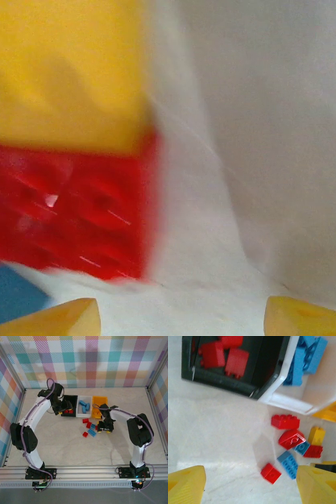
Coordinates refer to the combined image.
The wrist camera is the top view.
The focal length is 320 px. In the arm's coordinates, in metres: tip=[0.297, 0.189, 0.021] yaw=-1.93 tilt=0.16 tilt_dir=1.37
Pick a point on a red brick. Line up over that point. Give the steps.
Red brick: pixel (51, 205)
Going straight down, the gripper lands at: (185, 287)
Gap right in the image ≈ -0.027 m
Gap up in the image ≈ 0.040 m
Image right, in the arm's axes = (cos(yaw), sin(yaw)) = (cos(-1.93), sin(-1.93)) = (-0.352, -0.936)
Image up, in the arm's axes = (-sin(yaw), cos(yaw)) = (0.936, -0.352)
Move = gap right × image right + gap up × image up = -0.027 × (-0.352, -0.936) + 0.040 × (0.936, -0.352) = (0.047, 0.011) m
Target = tip + move = (0.297, 0.189) + (0.047, 0.011) = (0.344, 0.200) m
Length of the move = √(0.047² + 0.011²) = 0.048 m
Lined up already (within 0.02 m)? 0.048 ≥ 0.02, so no
